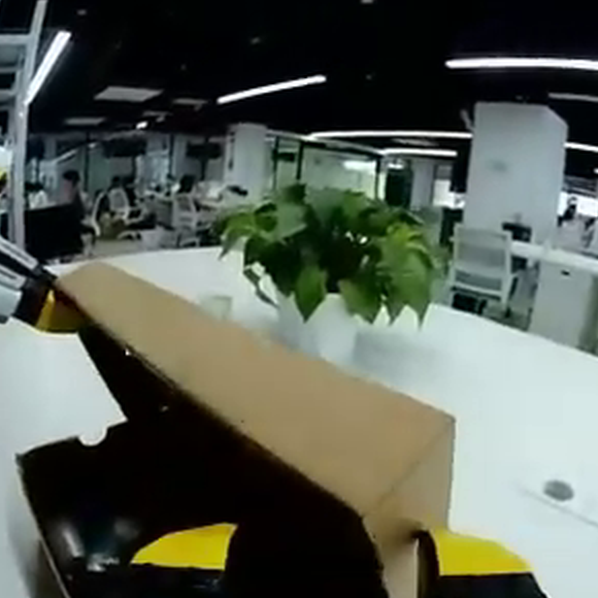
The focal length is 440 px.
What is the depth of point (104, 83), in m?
4.523
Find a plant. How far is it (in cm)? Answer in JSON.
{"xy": [328, 250], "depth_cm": 63.9}
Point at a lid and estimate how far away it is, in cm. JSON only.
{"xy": [267, 394], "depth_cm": 13.7}
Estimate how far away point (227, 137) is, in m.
5.850
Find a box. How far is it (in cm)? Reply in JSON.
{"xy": [71, 508], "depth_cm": 29.8}
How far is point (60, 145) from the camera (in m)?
5.019
